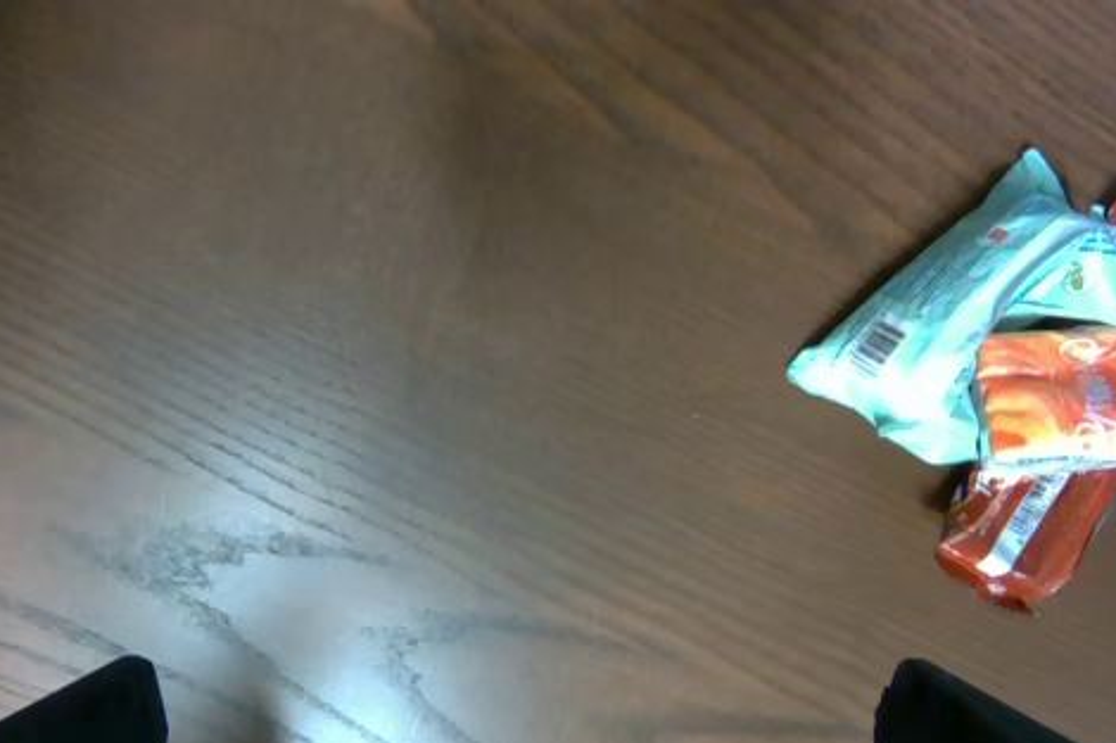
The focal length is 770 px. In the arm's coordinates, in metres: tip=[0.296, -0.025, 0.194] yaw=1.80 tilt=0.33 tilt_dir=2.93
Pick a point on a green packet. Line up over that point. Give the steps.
Green packet: pixel (1026, 264)
Going straight down, the gripper lands at: (438, 435)
Offset right in the image: about 0.200 m
Offset up in the image: about 0.064 m
Image right, in the arm's axes = (cos(yaw), sin(yaw)) = (cos(1.80), sin(1.80)) = (-0.227, 0.974)
Image up, in the arm's axes = (-sin(yaw), cos(yaw)) = (-0.974, -0.227)
Move = offset right * image right + offset up * image up = 0.200 * (-0.227, 0.974) + 0.064 * (-0.974, -0.227) = (-0.108, 0.180) m
New position = tip + move = (0.296, -0.025) + (-0.108, 0.180) = (0.188, 0.155) m
Distance to move = sqrt((-0.108)^2 + 0.180^2) = 0.210 m
Lined up before the move (within 0.02 m)? 0.210 >= 0.02, so no
